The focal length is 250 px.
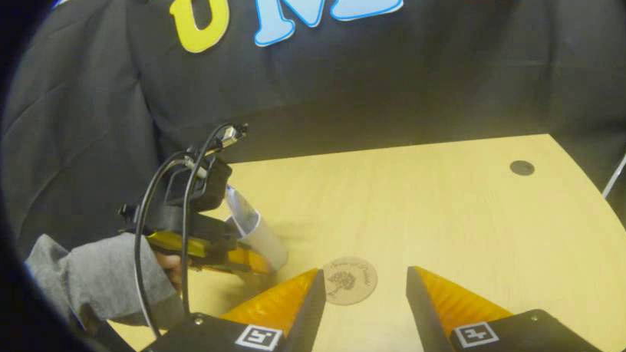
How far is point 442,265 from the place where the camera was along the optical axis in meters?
0.293

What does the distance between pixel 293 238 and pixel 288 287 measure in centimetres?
32.9

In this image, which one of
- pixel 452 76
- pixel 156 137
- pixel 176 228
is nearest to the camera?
pixel 176 228

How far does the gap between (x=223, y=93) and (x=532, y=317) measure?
82.1 centimetres

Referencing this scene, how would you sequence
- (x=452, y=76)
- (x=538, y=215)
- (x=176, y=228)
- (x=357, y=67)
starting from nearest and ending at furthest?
(x=176, y=228) → (x=538, y=215) → (x=452, y=76) → (x=357, y=67)

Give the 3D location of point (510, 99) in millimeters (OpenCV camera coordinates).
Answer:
(431, -197, 393)

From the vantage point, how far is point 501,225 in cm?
29.6

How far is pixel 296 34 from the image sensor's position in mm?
486

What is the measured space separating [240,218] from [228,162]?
57.1 centimetres

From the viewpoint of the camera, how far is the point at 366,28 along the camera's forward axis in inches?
16.54

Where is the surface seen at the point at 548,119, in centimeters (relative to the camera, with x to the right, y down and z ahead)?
(55.1, -15.4, 36.9)

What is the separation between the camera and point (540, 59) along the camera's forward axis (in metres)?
0.295

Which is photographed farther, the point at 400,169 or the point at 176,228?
the point at 400,169

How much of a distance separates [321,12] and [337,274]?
57.7 cm

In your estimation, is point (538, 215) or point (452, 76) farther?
point (452, 76)

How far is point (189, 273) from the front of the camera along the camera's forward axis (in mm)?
439

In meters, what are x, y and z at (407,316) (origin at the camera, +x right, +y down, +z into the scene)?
(0.108, 0.206, 0.249)

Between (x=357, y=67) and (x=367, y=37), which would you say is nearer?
(x=367, y=37)

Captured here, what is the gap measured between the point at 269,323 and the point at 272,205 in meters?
0.479

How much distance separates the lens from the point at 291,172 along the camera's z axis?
0.673 m

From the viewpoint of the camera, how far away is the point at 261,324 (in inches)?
3.56

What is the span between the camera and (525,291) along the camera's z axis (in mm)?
194

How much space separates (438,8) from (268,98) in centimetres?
48.8
